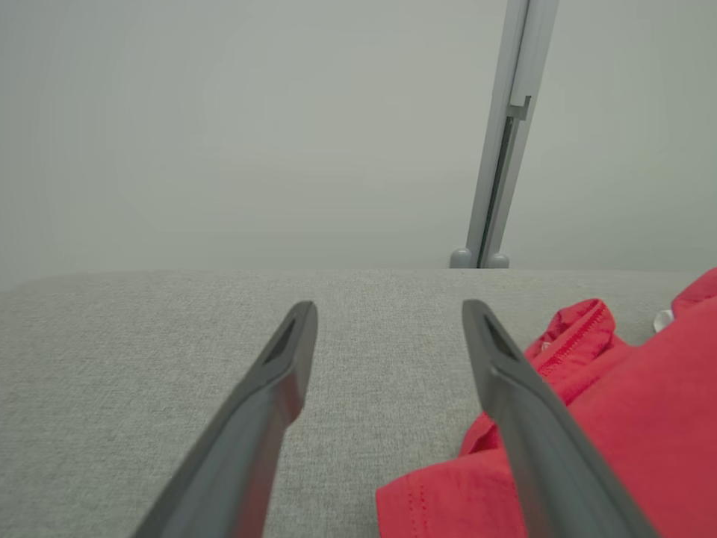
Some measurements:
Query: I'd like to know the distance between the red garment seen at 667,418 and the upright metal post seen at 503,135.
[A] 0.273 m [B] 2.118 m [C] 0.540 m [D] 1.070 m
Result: C
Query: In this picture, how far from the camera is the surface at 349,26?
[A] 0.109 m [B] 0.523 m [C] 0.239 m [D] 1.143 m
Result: B
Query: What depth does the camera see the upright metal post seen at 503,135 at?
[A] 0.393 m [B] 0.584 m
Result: B
